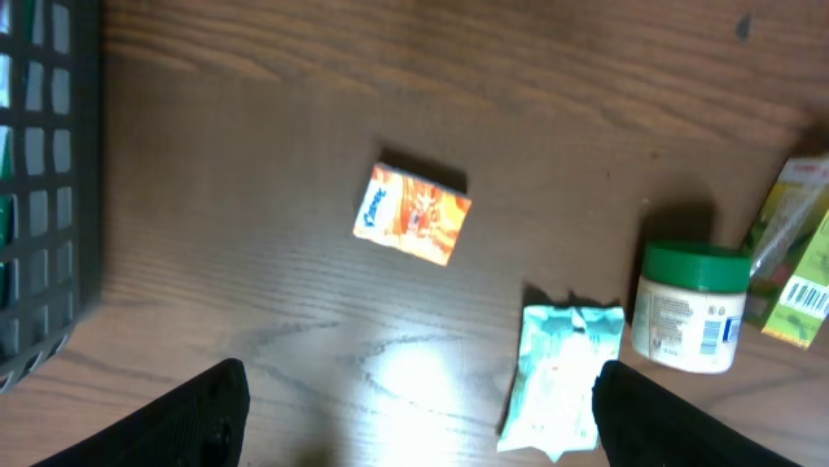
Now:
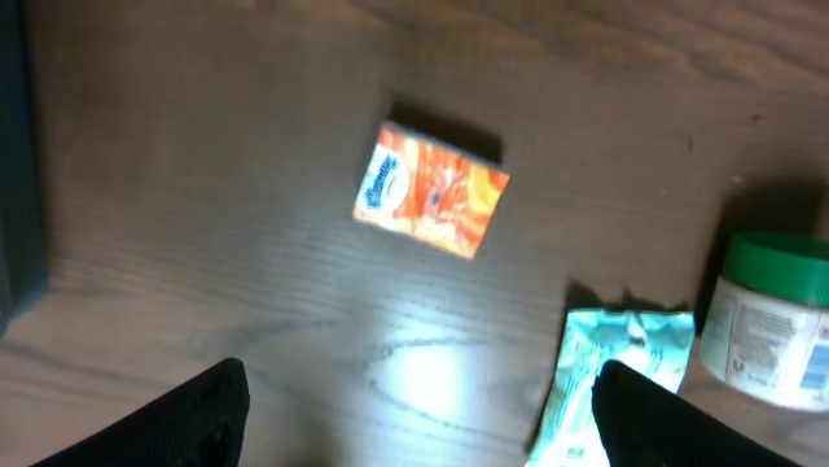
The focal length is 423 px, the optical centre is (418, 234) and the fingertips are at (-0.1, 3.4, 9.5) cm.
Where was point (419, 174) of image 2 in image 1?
[403, 201]
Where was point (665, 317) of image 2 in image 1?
[601, 310]
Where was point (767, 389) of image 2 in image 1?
[678, 359]
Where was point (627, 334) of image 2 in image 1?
[571, 324]
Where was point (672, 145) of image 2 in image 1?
[595, 177]
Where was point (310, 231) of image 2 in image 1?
[317, 248]
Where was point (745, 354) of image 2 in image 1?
[661, 334]
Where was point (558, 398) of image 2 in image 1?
[521, 381]
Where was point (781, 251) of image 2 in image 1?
[679, 251]
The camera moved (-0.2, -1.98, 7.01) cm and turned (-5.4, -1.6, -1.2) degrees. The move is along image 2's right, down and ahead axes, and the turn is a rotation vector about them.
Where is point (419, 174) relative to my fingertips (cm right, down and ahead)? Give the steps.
In image 1: (403, 201)
Lens distortion: small
Without the rotation = (403, 201) rotated by (5.4, 1.6, 1.2) degrees = (416, 160)
Shift in y = 160 − 174 = -14 px
Pixels from centre = 160 − 234 = -74 px
Depth = (focal length × move down − pixels from centre × move ahead) ÷ shift = (423 × (-1.98) − (-74) × 7.01) ÷ (-14) = (-837.54 − (-518.74)) ÷ (-14) = -318.8 ÷ (-14) = 22.8 cm
Right of the camera = (x − centre x) × depth ÷ focal length = (419 − 418) × 22.8 ÷ 423 = 0.1 cm
Down from the camera = (y − centre y) × depth ÷ focal length = (174 − 234) × 22.8 ÷ 423 = -3.2 cm
From the fingertips = (right, down, depth) − fingertips = (0.1, -3.2, 22.8) − (-0.1, 3.4, 9.5) = (0.2, -6.6, 13.3) cm
Between the fingers? no
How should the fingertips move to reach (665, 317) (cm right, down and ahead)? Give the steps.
In image 1: (601, 310)
Lens distortion: small
Without the rotation = (601, 310) rotated by (5.4, 1.6, 1.2) degrees = (612, 274)
Shift in x = 612 − 665 = -53 px
Pixels from centre = 612 − 418 = 194 px
Depth = (focal length × move right − pixels from centre × move ahead) ÷ shift = (423 × (-0.2) − 194 × 7.01) ÷ (-53) = (-84.6 − 1359.94) ÷ (-53) = -1444.54 ÷ (-53) = 27.3 cm
Right of the camera ≈ 16.2 cm
Down from the camera ≈ 5.4 cm
From the fingertips = (right, down, depth) − fingertips = (16.2, 5.4, 27.3) − (-0.1, 3.4, 9.5) = (16.3, 2.0, 17.8) cm
Between the fingers? no
